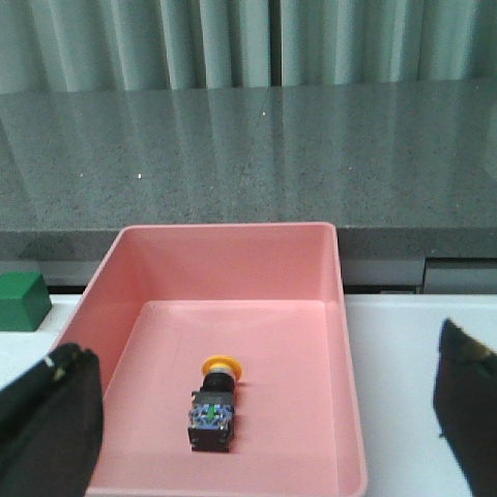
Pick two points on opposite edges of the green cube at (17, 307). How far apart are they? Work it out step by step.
Actual span ≈ 6.7 cm
Opposite edges: (16, 272), (18, 330)
Apparent span = sqrt((18 - 16)^2 + (330 - 272)^2) = 58 px
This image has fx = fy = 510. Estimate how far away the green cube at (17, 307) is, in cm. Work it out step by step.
Depth = focal length * actual span / apparent span = 510 * 6.7 / 58 = 58.9 cm
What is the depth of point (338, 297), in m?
0.448
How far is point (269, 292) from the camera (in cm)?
59.9
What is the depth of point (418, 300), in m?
0.593
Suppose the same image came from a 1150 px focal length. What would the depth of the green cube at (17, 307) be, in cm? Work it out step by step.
Depth = focal length * actual span / apparent span = 1150 * 6.7 / 58 = 132.8 cm
